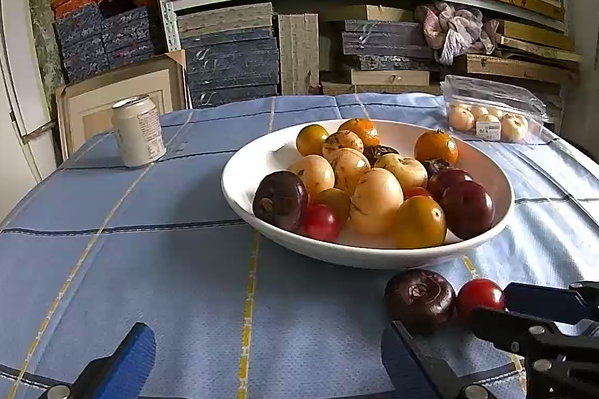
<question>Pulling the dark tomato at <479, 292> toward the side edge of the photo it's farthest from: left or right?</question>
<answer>left</answer>
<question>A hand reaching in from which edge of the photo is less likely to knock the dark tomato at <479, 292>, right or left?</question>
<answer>left</answer>
